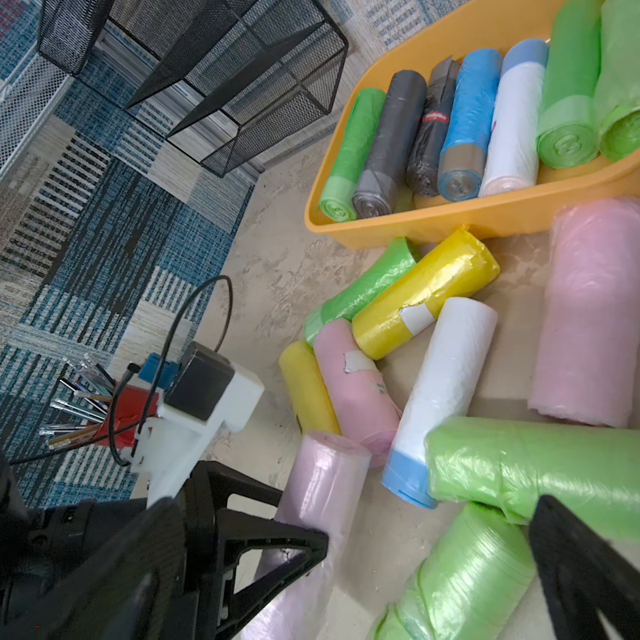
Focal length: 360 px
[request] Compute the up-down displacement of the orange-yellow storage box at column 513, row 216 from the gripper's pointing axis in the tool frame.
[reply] Up by 3.0 centimetres
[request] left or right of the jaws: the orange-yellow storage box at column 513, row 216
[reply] Right
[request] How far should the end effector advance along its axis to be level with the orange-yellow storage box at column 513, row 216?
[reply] 21.4 centimetres
